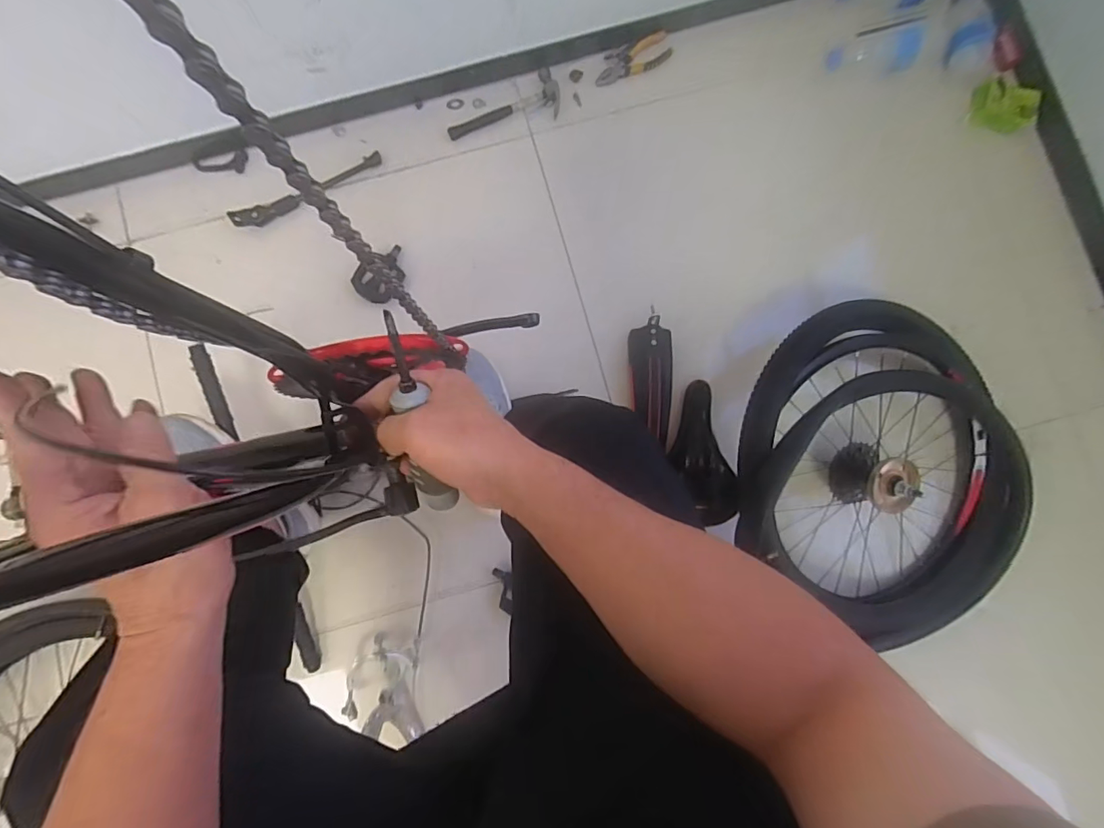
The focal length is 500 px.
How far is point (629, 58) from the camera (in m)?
0.935
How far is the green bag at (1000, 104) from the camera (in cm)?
83.8
